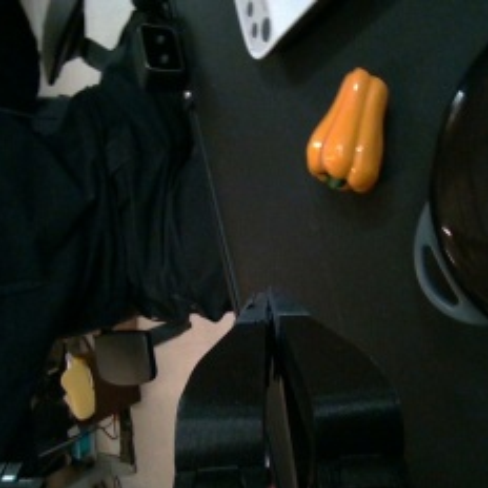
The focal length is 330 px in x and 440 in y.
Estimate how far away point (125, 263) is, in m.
0.60
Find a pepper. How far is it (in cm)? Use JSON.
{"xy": [346, 150], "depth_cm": 21.3}
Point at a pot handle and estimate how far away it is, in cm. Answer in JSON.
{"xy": [461, 310], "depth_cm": 17.3}
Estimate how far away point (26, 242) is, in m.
0.48
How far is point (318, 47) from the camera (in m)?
0.27
